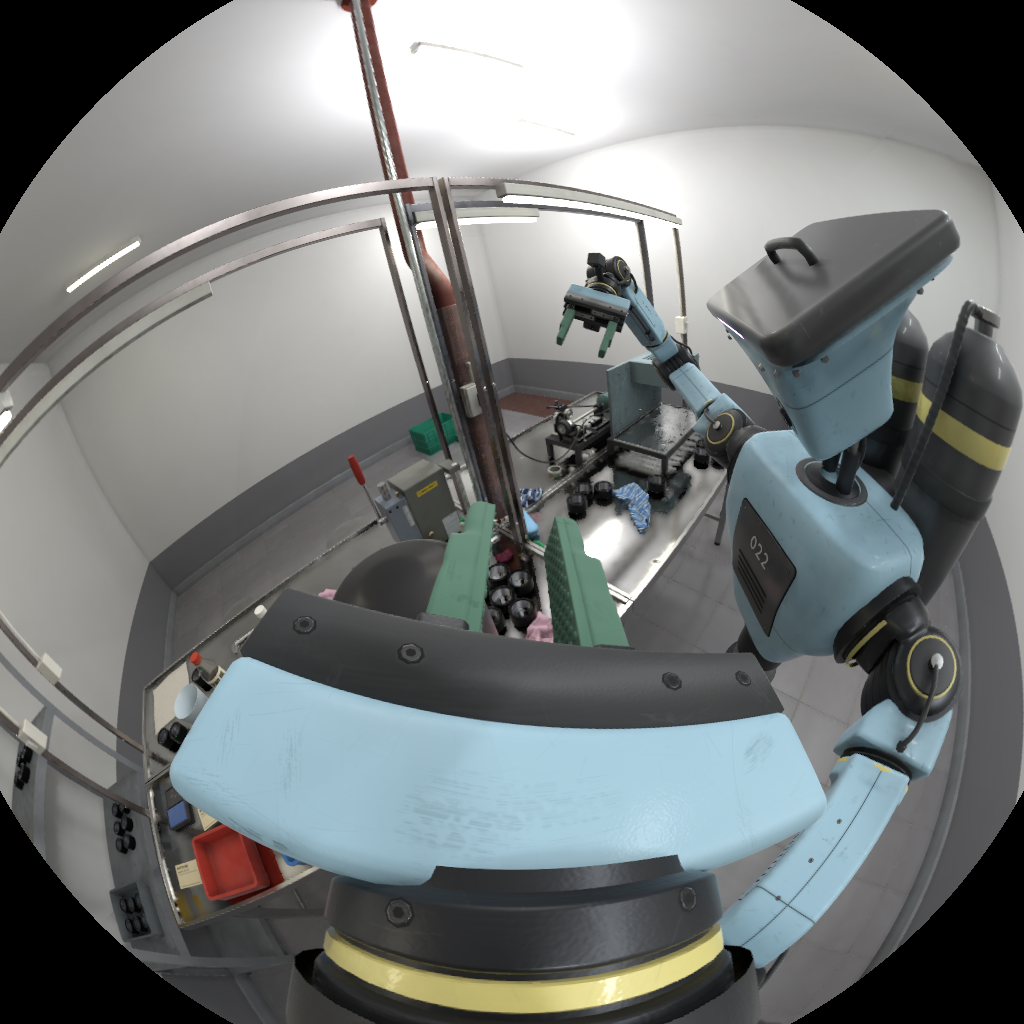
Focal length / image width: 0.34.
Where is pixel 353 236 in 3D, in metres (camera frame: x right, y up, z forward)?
(-1.607, 2.792, 2.534)

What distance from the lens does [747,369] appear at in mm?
2333

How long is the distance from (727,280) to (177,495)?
5.198m

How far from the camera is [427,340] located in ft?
11.844

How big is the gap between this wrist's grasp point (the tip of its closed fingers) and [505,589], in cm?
78.1

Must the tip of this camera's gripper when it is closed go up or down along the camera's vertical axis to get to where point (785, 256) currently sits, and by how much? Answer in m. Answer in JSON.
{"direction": "up", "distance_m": 0.267}

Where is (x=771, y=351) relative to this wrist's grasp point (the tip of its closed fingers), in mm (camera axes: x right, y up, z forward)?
(155, 106, 6)

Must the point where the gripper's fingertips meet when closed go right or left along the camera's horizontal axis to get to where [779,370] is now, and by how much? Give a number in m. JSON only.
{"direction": "right", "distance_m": 0.184}

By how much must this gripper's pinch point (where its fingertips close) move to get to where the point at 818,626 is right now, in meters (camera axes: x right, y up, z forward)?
(0.309, -0.109, 0.096)

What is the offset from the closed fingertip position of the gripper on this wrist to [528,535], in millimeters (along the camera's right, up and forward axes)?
(47, -65, 925)

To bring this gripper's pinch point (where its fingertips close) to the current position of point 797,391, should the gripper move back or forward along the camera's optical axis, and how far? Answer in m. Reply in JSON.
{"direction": "forward", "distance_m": 0.046}

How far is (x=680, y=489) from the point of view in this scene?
1136 mm

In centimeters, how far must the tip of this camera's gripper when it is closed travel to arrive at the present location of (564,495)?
110.3

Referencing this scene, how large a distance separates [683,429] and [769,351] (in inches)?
51.97

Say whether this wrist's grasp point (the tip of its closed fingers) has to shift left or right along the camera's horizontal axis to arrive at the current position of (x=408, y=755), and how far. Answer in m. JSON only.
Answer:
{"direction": "left", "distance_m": 0.018}

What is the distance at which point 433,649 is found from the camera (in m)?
0.058

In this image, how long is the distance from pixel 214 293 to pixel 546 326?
3.559 meters

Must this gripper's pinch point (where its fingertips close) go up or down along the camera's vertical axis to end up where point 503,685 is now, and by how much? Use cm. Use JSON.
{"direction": "down", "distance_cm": 2.1}

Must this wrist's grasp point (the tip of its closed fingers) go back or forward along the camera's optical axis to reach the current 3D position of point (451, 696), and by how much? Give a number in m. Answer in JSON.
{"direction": "back", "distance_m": 0.103}

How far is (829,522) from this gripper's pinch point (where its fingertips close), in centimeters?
32.1
